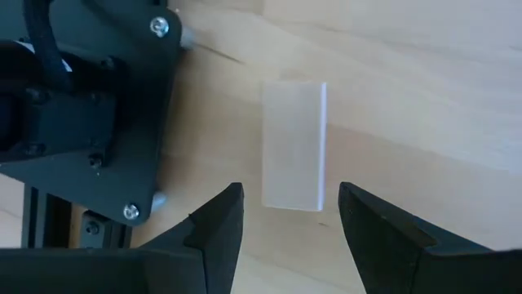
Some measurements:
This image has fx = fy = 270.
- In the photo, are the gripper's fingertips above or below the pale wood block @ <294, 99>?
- Below
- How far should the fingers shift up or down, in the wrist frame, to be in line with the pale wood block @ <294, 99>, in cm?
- Up: 3.1 cm
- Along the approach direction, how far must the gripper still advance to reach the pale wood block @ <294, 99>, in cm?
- 5.5 cm
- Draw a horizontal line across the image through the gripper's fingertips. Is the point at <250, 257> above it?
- No
